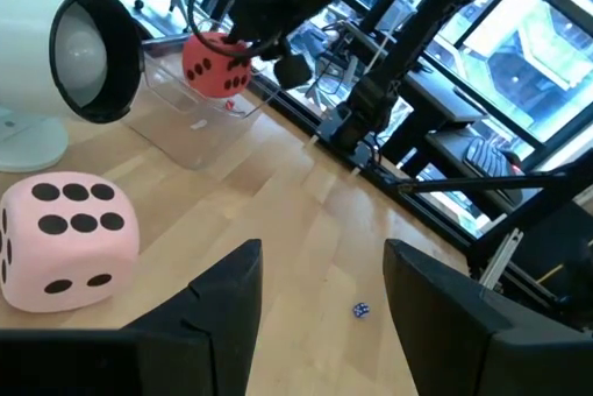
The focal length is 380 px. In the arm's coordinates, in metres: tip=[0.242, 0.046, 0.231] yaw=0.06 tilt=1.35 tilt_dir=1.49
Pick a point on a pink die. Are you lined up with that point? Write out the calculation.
Pink die: at (68, 231)
Spot straight below the gripper: below the picture
Offset right in the picture ≈ -0.090 m
Offset up in the picture ≈ 0.131 m
Picture right, in the arm's axes = (cos(yaw), sin(yaw)) = (cos(0.06), sin(0.06)) = (0.998, 0.060)
Picture up, in the arm's axes = (-sin(yaw), cos(yaw)) = (-0.060, 0.998)
Move = offset right × picture right + offset up × picture up = -0.090 × (0.998, 0.060) + 0.131 × (-0.060, 0.998) = (-0.098, 0.125) m
Goal = tip + move = (0.242, 0.046) + (-0.098, 0.125) = (0.144, 0.171) m
Length of the move = √((-0.098)² + 0.125²) = 0.159 m
Lined up (within 0.02 m)? 0.159 ≥ 0.02, so no
